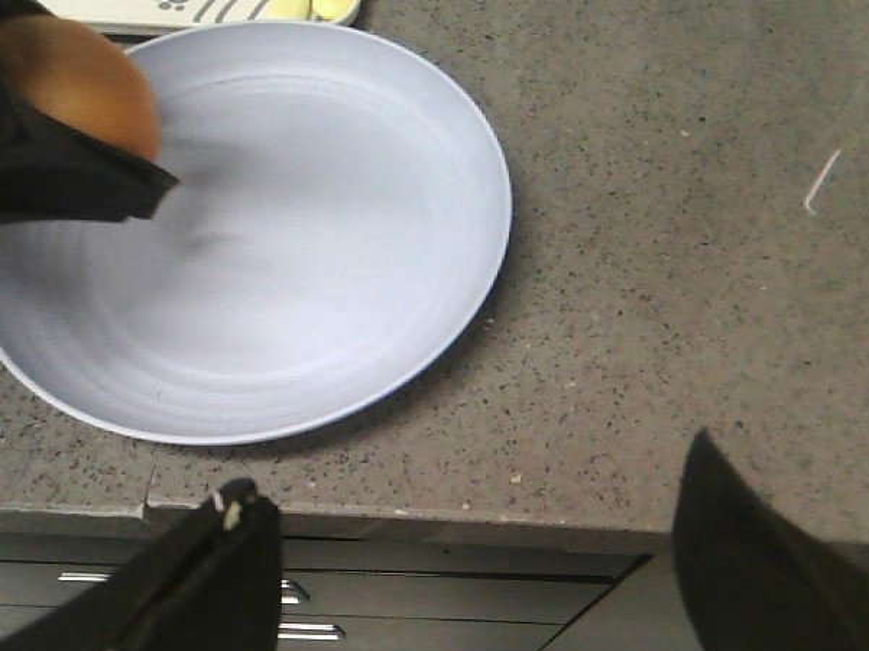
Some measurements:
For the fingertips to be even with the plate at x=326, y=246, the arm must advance 22 centimeters.
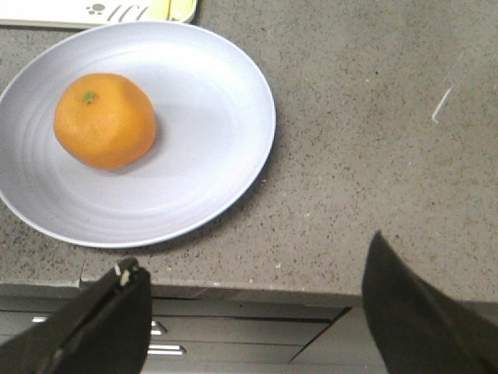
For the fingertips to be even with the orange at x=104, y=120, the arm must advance 17 centimeters.
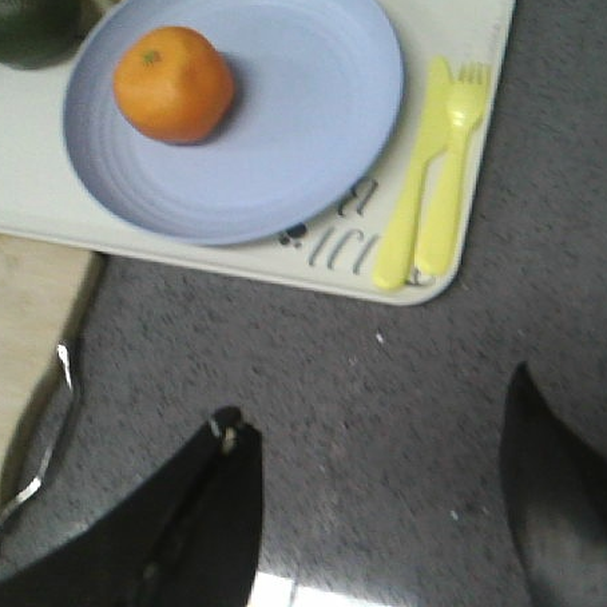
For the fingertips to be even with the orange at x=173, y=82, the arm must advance 32 centimeters.
